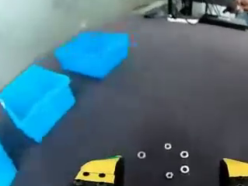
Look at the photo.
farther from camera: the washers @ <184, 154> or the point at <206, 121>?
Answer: The point at <206, 121>
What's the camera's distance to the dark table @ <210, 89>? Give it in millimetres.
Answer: Around 261mm
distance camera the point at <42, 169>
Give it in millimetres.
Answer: Around 203mm
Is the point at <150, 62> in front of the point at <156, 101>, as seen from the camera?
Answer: No
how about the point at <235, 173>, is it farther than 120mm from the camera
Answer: No
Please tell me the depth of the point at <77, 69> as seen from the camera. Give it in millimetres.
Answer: Around 369mm
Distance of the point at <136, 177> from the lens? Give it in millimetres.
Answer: Around 176mm
